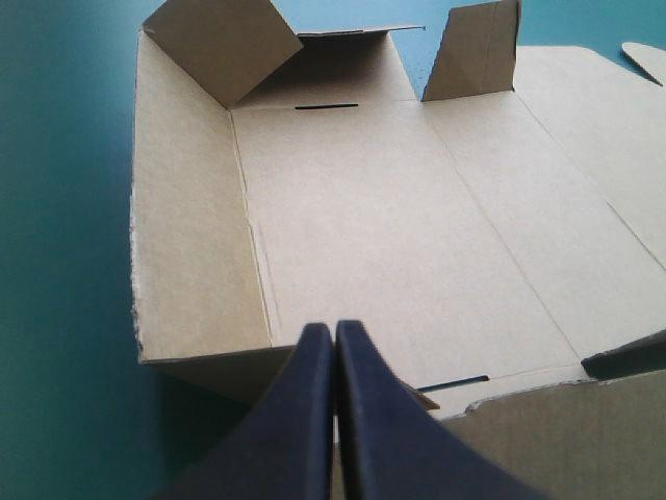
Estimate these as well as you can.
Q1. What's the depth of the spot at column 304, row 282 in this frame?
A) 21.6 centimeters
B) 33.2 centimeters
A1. B)

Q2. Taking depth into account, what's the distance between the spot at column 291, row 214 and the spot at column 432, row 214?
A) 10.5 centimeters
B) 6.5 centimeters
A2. A)

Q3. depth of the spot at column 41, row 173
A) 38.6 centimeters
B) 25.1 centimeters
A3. A)

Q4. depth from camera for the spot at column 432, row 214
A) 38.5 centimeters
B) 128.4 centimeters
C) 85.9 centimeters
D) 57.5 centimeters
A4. A)

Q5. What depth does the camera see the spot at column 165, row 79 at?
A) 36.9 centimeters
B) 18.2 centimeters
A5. A)

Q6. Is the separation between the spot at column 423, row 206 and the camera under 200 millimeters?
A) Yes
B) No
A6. B)

